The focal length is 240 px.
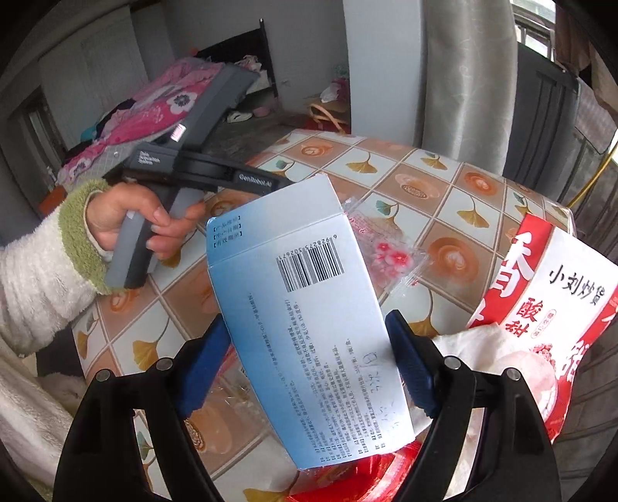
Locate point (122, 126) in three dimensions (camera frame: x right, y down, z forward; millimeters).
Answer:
(-1388, -955, 1178)

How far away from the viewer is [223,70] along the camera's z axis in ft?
0.43

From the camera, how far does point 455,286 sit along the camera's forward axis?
0.701ft

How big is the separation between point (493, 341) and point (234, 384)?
0.738 ft

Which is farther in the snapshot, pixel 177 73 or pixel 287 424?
pixel 177 73

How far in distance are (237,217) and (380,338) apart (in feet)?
0.29

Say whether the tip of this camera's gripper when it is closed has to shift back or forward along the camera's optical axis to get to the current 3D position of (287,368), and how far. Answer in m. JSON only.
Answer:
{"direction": "back", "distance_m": 0.028}

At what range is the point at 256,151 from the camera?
1.52m

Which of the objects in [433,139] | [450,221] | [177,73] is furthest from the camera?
[177,73]

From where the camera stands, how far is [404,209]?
0.956 feet

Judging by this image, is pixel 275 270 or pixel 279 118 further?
pixel 279 118

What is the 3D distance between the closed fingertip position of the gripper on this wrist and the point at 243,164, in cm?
11.1

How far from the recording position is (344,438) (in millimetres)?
95

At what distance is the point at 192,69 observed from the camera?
64.72 inches

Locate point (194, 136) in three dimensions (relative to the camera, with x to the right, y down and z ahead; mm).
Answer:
(-80, -84, 140)

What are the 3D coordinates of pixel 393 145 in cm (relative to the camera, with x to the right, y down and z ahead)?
(16.6, -21.0, 40.3)

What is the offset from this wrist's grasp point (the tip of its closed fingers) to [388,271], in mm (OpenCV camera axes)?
(83, -18, 106)

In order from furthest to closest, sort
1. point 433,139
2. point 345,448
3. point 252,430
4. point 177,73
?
point 177,73, point 433,139, point 252,430, point 345,448

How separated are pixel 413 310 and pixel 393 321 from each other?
120mm

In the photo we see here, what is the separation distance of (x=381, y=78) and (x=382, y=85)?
0.03m

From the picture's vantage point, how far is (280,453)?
138mm

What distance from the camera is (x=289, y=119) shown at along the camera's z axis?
5.889 feet

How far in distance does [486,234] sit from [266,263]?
297 mm

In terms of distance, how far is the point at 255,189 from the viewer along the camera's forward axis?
16.4cm

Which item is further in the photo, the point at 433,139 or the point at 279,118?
the point at 279,118

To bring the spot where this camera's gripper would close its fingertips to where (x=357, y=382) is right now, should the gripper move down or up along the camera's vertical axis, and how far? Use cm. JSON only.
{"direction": "down", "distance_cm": 2.4}
